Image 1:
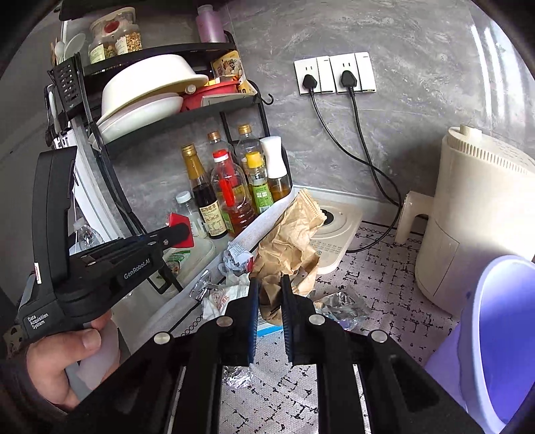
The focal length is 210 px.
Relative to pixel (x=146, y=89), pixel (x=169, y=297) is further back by 17.2 cm.
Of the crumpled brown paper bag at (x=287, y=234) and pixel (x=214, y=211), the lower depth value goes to the crumpled brown paper bag at (x=287, y=234).
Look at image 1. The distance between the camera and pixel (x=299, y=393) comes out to 20.3 cm.
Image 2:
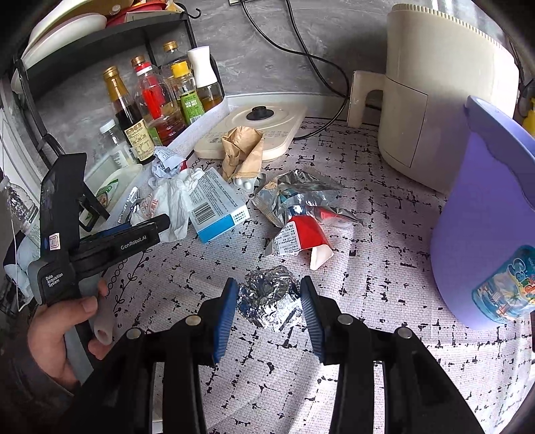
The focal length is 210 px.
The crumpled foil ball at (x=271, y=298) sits 11.5 cm from the camera.
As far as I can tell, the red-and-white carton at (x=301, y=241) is 18.8 cm from the camera.
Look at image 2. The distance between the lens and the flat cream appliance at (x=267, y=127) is 33.2 cm.
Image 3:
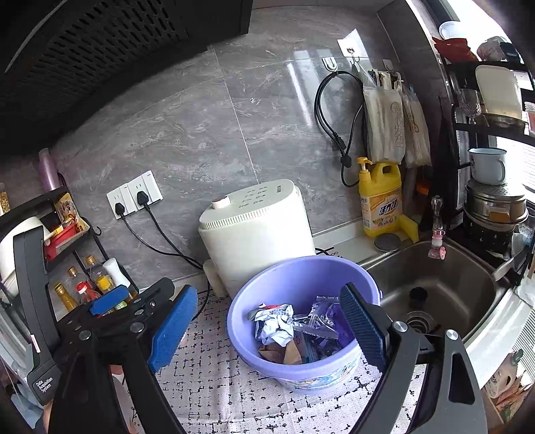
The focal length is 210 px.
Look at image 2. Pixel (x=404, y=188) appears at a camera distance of 24.0 cm.
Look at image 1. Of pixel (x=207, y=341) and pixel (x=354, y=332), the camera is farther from pixel (x=354, y=332).
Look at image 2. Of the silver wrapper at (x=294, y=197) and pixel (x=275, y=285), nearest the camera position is pixel (x=275, y=285).
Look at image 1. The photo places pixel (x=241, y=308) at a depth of 8.8 cm.
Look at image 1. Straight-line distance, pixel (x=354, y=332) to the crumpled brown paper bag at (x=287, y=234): 22.3 cm.
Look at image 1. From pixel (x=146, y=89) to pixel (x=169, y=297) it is 38.2 cm.
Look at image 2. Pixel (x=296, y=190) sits 21.6 cm from the camera.
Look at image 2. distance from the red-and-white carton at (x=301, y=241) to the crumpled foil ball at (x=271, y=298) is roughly 8.4 cm
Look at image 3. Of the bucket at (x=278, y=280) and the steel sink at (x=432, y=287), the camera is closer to the bucket.
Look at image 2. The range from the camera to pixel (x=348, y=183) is 25.7 cm.
